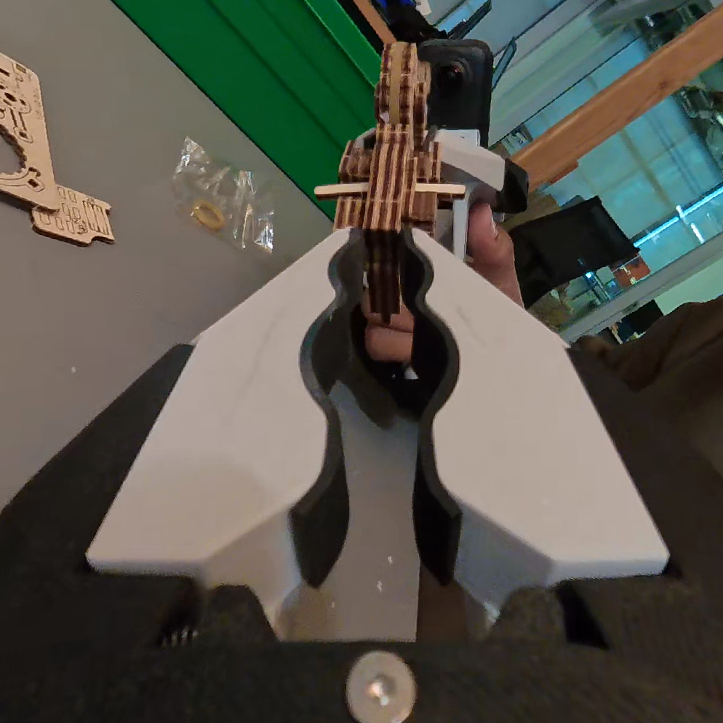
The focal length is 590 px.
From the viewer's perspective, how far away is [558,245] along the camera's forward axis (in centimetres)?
227.0

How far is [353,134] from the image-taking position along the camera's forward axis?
438mm

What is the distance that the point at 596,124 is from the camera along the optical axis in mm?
2540

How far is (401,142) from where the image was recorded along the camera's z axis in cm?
15.6

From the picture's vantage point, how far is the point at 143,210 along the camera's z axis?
27.8cm

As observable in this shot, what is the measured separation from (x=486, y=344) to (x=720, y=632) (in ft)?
0.16

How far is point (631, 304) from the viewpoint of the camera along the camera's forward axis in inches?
150.43

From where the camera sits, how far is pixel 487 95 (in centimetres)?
31.0

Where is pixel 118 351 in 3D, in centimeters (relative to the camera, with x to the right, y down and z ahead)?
(-8.8, -0.6, 22.1)

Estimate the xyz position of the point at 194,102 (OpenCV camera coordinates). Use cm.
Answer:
(-11.5, -18.3, 39.5)

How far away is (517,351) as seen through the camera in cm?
9.3

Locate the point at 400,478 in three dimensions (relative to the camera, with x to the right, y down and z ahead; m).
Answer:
(0.024, 0.064, 0.346)

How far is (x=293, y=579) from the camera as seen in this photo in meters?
0.08
